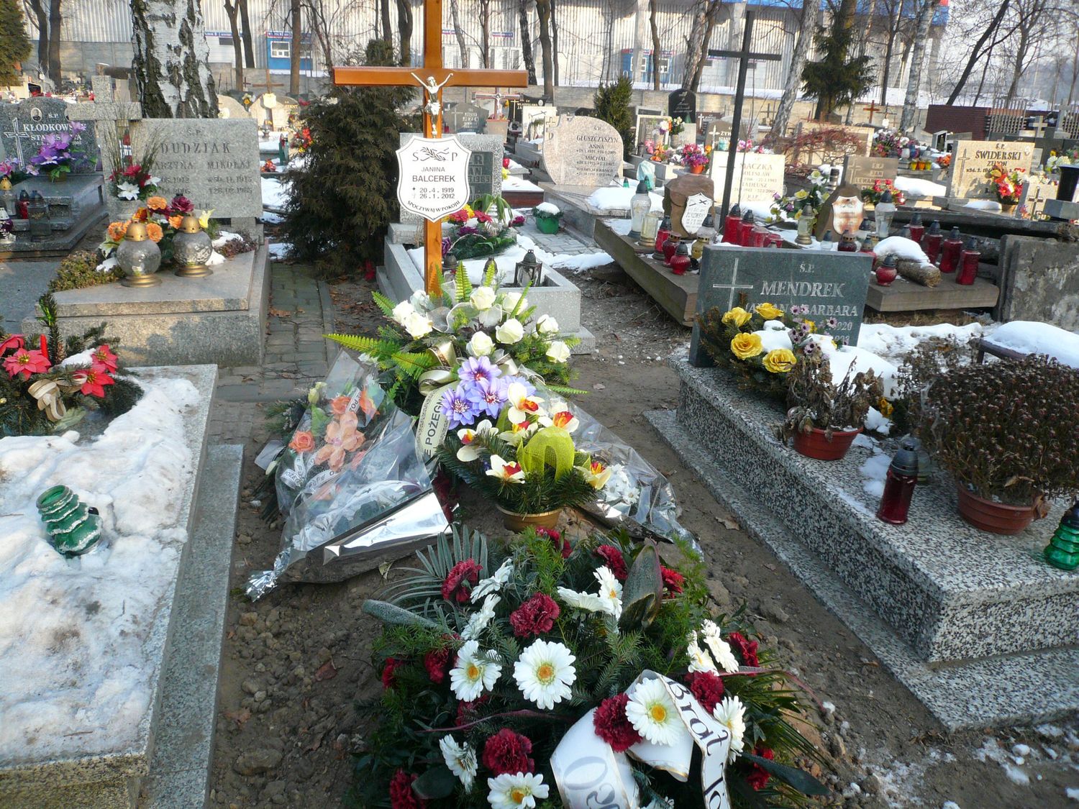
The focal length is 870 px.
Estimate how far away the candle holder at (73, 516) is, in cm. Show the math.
Edges: (57, 484), (85, 552)
Physical span ≈ 15.7 cm
Apparent span = √((85 - 57)² + (552 - 484)²) = 74 px
Distance = focal length · physical span / apparent span = 870 · 15.7 / 74 = 184.6 cm
